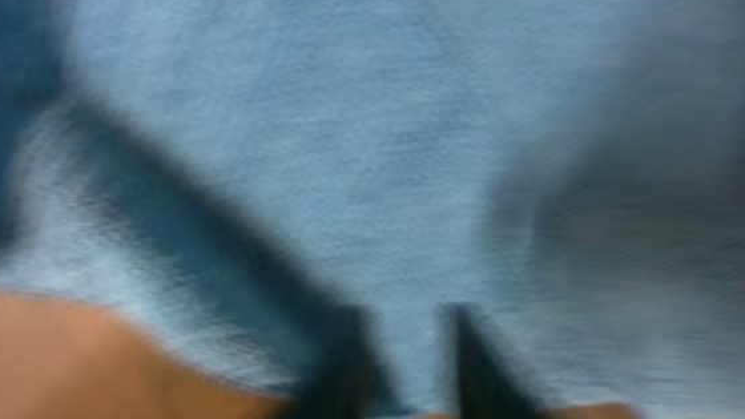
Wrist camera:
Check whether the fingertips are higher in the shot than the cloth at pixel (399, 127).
No.
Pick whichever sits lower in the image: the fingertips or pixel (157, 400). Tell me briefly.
Pixel (157, 400) is lower in the image.
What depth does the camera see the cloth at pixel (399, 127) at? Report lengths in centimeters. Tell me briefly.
About 13 cm from the camera.
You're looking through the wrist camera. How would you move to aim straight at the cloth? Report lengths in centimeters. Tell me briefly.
That's 0 cm left and 3 cm up.
